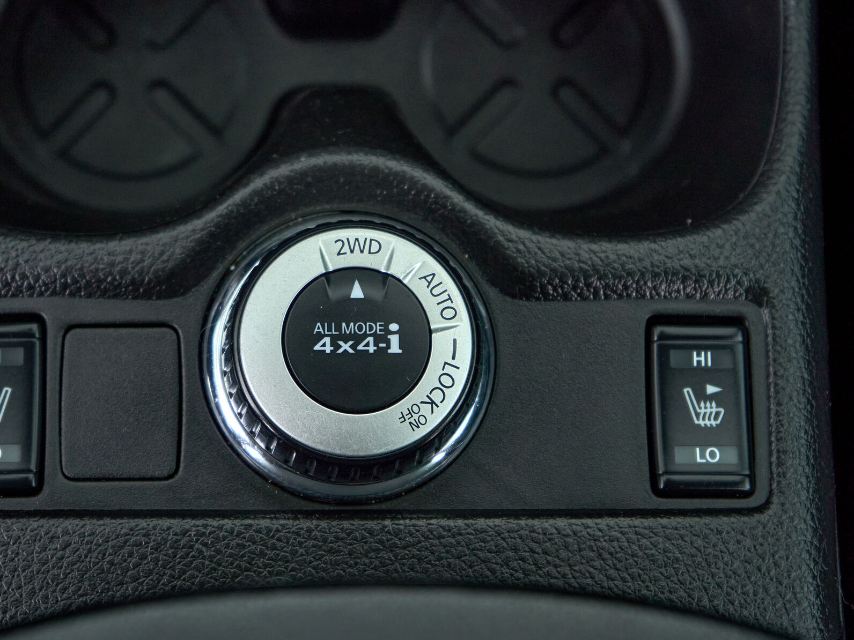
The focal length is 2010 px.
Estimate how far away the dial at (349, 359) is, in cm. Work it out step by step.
Opposite edges: (202, 359), (494, 359)
Physical size: about 6.0 cm
Size in the image = 494 - 202 = 292 px
Distance = focal length * physical size / size in the image = 2010 * 6.0 / 292 = 41.3 cm
